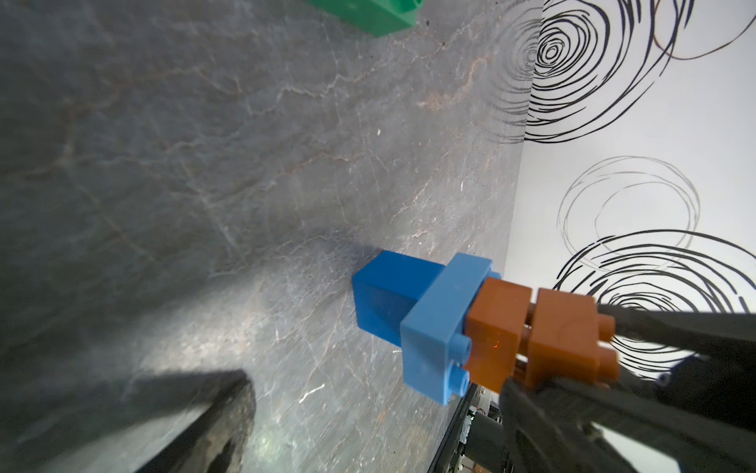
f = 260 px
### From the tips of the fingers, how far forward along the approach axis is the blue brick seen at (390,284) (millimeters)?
43 mm

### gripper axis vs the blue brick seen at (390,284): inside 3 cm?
yes

